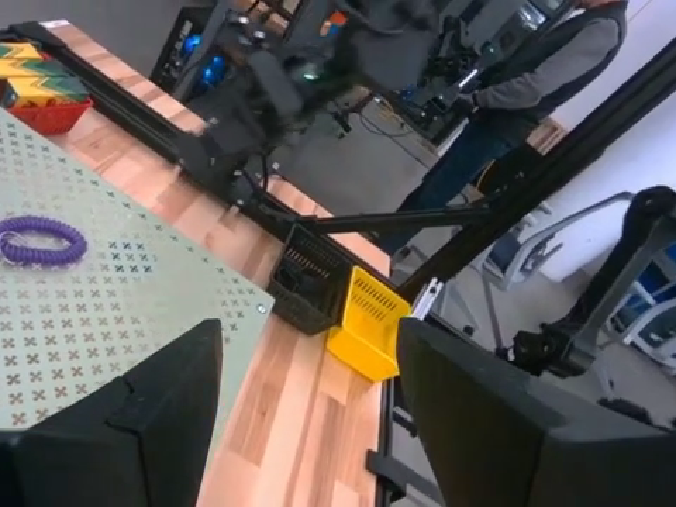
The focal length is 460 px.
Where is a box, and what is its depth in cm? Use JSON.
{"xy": [31, 92], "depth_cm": 51.8}
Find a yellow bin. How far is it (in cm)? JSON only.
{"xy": [365, 317], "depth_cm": 71.5}
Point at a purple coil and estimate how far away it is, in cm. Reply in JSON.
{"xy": [19, 254], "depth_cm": 28.5}
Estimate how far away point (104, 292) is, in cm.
31.4
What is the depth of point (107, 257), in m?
0.336
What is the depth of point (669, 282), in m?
3.225
